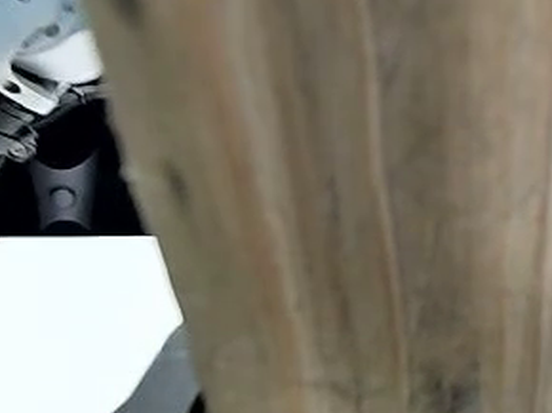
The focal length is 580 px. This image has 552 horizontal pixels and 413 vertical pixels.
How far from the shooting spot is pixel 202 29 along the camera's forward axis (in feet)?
0.155

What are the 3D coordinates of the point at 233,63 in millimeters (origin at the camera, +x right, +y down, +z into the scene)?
(-3, -11, 48)

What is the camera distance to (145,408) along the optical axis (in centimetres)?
6.7

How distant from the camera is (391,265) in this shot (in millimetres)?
52

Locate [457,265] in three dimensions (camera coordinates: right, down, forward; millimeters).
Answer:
(16, 5, 51)

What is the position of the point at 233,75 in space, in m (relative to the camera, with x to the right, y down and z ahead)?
(-0.003, -0.010, 0.048)

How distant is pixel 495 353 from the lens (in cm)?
5.3

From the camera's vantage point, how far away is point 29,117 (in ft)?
1.038

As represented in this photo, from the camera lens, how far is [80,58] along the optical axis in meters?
0.290

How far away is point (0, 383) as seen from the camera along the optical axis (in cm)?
46.1

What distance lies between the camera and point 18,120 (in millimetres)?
316

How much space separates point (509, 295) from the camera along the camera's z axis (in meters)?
0.051
